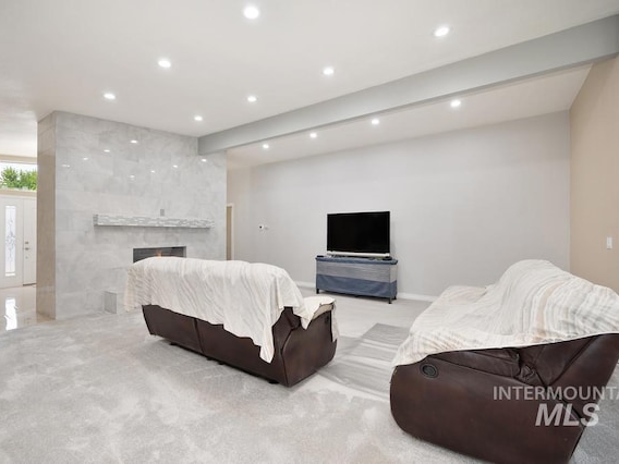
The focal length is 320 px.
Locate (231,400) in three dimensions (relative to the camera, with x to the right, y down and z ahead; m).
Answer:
(-0.55, 1.19, 2.22)

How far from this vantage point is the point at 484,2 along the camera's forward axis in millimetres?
2444

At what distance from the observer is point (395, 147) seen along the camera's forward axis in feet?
19.4

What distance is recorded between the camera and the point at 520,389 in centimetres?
149

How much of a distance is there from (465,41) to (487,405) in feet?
9.80

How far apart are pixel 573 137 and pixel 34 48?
249 inches

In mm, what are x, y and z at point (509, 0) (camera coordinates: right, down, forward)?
(1501, -1741, 2423)

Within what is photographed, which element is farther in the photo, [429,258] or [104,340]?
[429,258]

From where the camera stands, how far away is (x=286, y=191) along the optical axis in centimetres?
739

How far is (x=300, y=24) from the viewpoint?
8.74 feet

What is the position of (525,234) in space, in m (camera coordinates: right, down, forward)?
(3.27, 0.04, 4.88)

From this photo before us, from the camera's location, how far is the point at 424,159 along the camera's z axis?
5646 millimetres

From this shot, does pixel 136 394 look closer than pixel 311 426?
No

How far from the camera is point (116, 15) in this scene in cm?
251

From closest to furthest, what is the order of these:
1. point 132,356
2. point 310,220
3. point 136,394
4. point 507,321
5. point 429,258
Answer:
point 507,321 < point 136,394 < point 132,356 < point 429,258 < point 310,220

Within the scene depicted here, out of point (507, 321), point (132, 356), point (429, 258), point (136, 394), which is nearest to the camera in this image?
point (507, 321)

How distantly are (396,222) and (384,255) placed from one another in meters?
0.68

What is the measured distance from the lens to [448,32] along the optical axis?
2.79 meters

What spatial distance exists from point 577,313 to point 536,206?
13.6 feet

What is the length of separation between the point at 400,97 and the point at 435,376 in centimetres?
305

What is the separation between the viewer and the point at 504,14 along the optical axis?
2.58 m

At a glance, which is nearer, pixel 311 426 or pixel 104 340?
pixel 311 426

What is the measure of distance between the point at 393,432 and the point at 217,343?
153 cm
